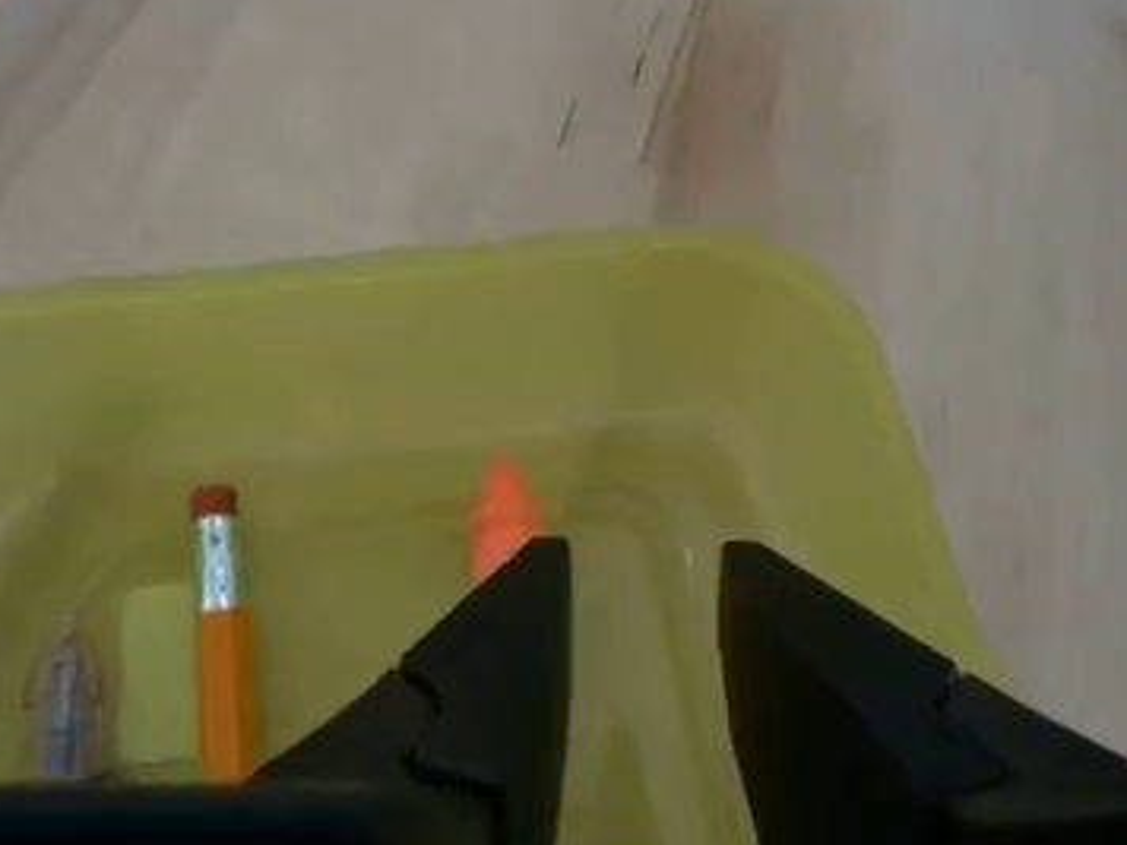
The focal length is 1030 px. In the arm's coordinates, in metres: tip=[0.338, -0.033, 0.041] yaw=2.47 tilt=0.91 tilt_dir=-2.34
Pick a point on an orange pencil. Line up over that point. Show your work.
Orange pencil: at (220, 644)
Going straight down, the gripper lands at: (594, 723)
Error right in the image: about -0.053 m
Error up in the image: about 0.006 m
Image right, in the arm's axes = (cos(yaw), sin(yaw)) = (cos(2.47), sin(2.47)) = (-0.783, 0.622)
Image up, in the arm's axes = (-sin(yaw), cos(yaw)) = (-0.622, -0.783)
Move = error right * image right + error up * image up = -0.053 * (-0.783, 0.622) + 0.006 * (-0.622, -0.783) = (0.038, -0.038) m
Goal = tip + move = (0.338, -0.033) + (0.038, -0.038) = (0.376, -0.071) m
Length of the move = sqrt(0.038^2 + (-0.038)^2) = 0.054 m
Already lined up (within 0.02 m)? 0.054 >= 0.02, so no
